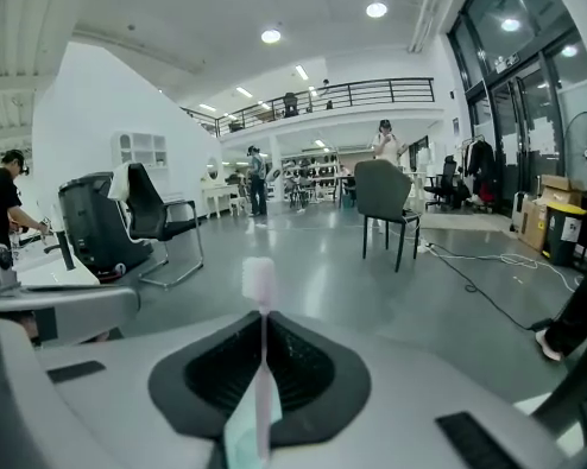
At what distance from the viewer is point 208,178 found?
3.953 metres

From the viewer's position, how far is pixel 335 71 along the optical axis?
4611 millimetres

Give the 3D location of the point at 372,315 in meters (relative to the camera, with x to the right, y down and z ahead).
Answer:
(0.439, 0.439, 0.926)

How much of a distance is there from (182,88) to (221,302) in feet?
30.110

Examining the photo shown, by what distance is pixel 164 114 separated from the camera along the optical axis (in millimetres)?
2610

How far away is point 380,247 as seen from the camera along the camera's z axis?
1804 mm

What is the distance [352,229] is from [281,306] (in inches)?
70.00

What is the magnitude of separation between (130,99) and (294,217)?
3847mm

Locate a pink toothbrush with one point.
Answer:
(259, 286)

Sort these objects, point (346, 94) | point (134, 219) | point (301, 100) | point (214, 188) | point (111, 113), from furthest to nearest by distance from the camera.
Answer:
1. point (301, 100)
2. point (346, 94)
3. point (214, 188)
4. point (111, 113)
5. point (134, 219)

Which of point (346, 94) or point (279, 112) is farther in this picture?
point (279, 112)

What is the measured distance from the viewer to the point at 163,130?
103.43 inches

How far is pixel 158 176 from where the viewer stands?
2.621 meters

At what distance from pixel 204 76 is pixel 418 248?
8708 mm

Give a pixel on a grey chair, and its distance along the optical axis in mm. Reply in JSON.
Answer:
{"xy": [386, 194], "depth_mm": 1164}

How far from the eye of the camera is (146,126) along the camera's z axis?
2.266 meters

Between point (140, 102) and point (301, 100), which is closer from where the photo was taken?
point (140, 102)

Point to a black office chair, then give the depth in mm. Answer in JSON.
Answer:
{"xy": [137, 217], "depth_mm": 1156}

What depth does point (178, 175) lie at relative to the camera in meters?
3.094

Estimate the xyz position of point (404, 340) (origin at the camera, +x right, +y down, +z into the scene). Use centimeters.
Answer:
(53.3, 49.3, 73.3)
